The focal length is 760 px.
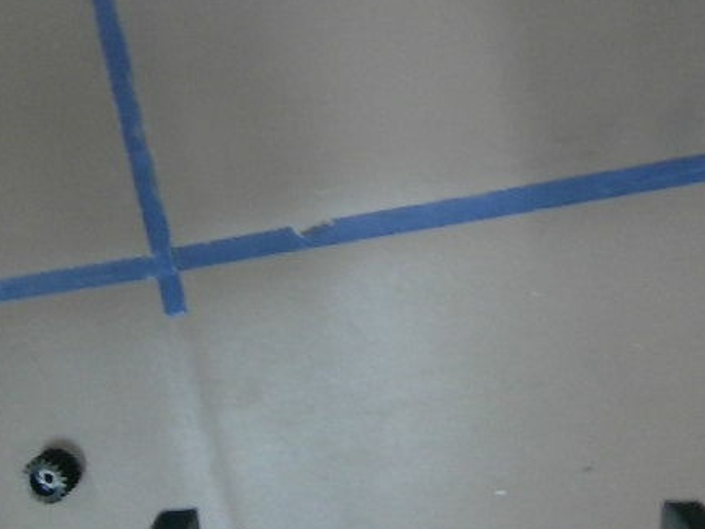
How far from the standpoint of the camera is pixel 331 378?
1.002 ft

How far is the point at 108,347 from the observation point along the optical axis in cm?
32.0

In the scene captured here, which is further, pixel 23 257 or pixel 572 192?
pixel 23 257

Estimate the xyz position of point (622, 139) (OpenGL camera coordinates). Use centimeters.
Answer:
(9.5, 4.4, -26.4)

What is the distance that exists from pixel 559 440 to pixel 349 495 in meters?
0.089

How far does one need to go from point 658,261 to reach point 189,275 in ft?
0.589

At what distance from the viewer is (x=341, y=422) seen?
12.17 inches

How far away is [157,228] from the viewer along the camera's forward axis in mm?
303

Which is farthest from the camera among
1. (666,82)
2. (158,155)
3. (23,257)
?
(23,257)

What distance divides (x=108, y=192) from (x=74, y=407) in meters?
0.096

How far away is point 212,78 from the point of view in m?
0.285

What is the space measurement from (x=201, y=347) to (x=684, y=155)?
199 millimetres

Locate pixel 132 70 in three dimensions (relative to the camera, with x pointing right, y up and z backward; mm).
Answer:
(-84, 74, -290)

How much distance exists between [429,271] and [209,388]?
0.105 meters

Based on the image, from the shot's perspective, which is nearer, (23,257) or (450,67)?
(450,67)

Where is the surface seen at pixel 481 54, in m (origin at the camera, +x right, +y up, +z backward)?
(0.046, 0.074, -0.266)

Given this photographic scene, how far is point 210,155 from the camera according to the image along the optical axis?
0.960ft

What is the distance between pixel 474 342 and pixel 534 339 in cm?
2.3

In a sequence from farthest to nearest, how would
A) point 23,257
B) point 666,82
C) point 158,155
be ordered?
1. point 23,257
2. point 158,155
3. point 666,82

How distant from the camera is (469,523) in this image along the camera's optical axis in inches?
12.19

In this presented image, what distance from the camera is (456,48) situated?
26.7cm

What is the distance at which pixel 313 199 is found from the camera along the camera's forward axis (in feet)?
0.949

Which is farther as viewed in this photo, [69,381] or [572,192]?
[69,381]
